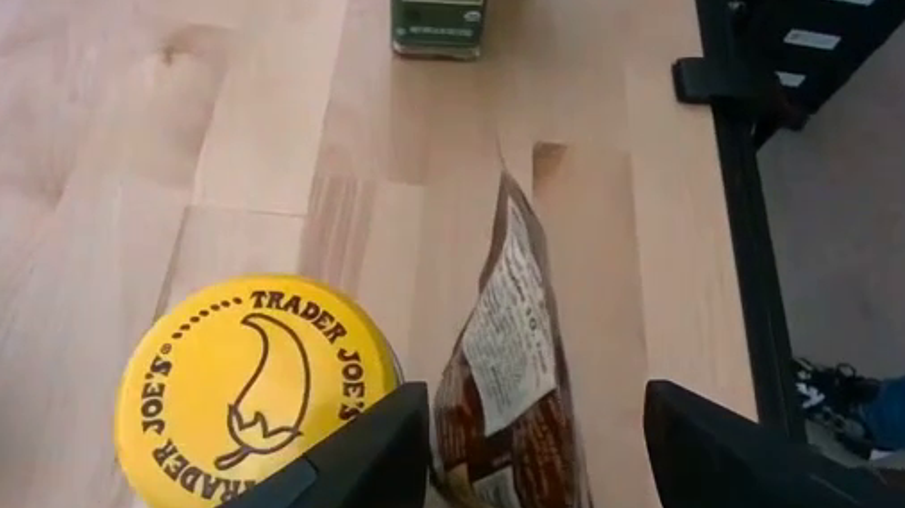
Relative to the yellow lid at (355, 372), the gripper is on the right.
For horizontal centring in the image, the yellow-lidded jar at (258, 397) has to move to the right.
